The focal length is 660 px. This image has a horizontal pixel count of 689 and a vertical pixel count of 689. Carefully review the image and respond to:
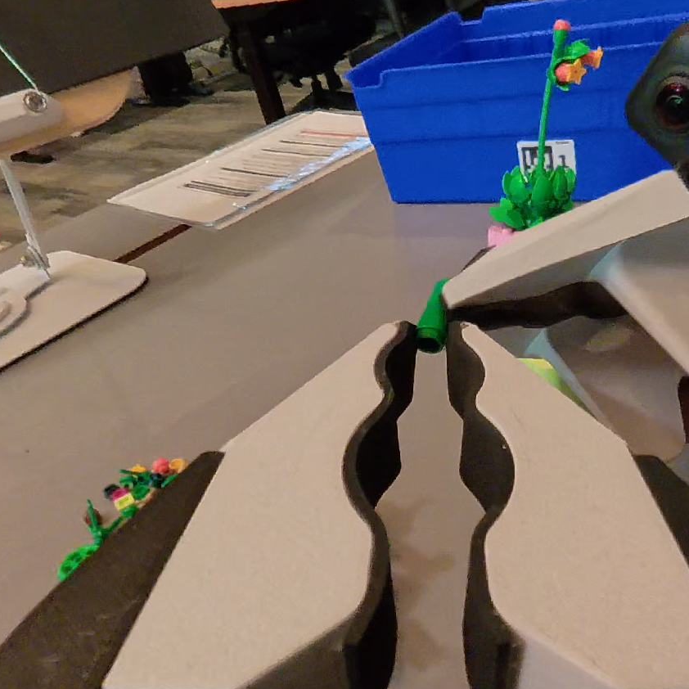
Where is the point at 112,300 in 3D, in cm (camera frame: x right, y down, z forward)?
(-16.1, -2.7, 51.5)

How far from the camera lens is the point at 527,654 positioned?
6.4 centimetres

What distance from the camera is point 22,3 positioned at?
442 mm

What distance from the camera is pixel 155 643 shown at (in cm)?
7.0

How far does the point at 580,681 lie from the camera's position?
60 millimetres

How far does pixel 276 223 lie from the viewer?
579 millimetres

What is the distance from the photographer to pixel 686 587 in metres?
0.068

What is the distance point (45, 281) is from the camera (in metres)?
0.576

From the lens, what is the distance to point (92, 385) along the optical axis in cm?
42.3

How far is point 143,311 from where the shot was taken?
0.497m
